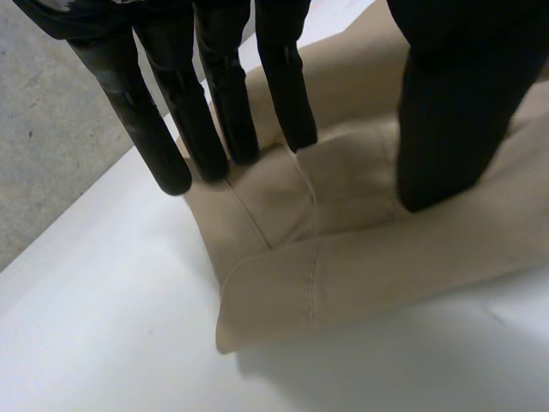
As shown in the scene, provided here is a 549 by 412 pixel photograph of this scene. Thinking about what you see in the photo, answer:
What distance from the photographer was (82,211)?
1.472ft

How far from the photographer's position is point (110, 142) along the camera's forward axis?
500 millimetres

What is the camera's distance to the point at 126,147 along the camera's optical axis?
513mm

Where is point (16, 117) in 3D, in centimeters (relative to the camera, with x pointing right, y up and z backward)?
(-33.4, 11.8, -43.0)

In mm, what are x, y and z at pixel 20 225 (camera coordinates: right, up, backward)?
(-350, -23, -458)

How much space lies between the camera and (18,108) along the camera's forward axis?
0.429 metres

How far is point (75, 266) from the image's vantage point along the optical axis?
361 mm

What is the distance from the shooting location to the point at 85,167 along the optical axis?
0.488 metres

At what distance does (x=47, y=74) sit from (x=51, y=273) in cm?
26.2

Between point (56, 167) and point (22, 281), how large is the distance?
0.527 feet

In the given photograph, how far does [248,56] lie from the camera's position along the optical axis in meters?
0.517

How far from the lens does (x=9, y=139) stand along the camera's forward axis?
431 mm

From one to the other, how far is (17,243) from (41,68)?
0.238 metres

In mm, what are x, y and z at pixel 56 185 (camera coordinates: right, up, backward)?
(-310, 33, -472)

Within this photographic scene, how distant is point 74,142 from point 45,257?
0.545 feet

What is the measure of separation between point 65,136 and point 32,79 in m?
0.078

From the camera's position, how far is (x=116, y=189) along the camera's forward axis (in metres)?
0.440
